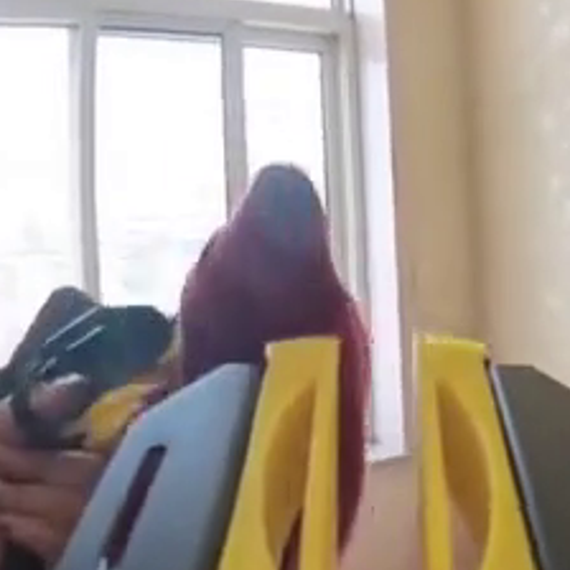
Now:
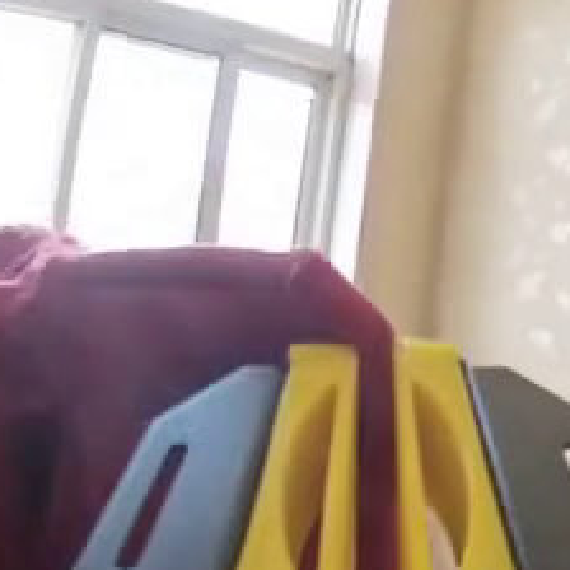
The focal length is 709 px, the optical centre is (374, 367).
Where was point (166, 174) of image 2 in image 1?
[189, 160]
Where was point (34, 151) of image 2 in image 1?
[50, 158]
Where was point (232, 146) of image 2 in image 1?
[249, 122]
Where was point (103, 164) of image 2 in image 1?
[122, 160]
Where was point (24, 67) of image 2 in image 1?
[25, 78]
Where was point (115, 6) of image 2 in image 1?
[107, 4]
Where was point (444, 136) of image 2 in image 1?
[460, 78]
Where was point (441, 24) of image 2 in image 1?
out of view
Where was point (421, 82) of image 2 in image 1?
[428, 28]
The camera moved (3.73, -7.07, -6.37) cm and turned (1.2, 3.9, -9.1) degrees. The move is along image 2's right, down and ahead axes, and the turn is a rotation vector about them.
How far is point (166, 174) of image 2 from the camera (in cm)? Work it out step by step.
Match in image 1: (189, 160)
Lens distortion: too large to triangulate
Estimated depth: about 200.2 cm
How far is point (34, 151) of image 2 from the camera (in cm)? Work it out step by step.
Match in image 1: (50, 158)
Lens distortion: too large to triangulate
Estimated depth: about 178.1 cm
